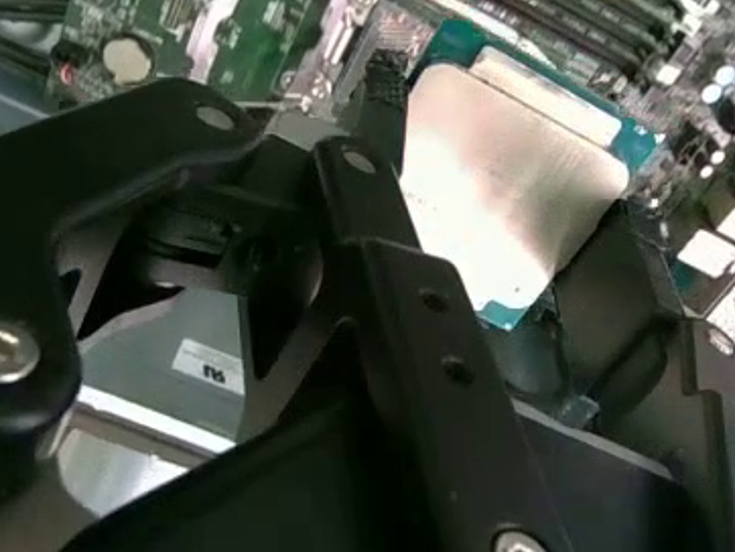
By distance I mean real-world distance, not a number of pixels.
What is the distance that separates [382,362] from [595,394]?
6.5cm

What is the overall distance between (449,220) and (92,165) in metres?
0.074

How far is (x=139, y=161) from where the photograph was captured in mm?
93

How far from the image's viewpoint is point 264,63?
0.348 m

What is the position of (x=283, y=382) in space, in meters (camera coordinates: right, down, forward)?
(-0.010, 0.012, 0.097)

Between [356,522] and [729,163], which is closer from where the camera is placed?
[356,522]

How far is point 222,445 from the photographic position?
26.7cm

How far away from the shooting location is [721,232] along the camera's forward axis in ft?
1.121

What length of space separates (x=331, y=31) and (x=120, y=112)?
0.789ft

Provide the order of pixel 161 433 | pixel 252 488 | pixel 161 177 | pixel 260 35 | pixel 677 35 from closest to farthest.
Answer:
pixel 252 488 → pixel 161 177 → pixel 161 433 → pixel 677 35 → pixel 260 35

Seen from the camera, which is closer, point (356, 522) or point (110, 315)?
point (356, 522)

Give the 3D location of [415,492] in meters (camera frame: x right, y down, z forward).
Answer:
(0.004, 0.018, 0.068)

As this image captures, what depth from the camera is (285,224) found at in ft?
0.347

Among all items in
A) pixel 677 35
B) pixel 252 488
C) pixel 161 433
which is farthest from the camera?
pixel 677 35

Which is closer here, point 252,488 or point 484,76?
point 252,488

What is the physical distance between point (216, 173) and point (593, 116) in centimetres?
6.9

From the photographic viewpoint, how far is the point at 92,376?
26.3cm

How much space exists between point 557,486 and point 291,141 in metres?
0.062

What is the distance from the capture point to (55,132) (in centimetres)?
9.2

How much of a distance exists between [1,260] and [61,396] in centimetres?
1.6

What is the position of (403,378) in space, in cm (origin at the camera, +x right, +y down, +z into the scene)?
(0.3, 0.9, 7.5)

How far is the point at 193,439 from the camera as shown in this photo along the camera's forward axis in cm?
26.8

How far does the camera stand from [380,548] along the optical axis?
0.069 meters
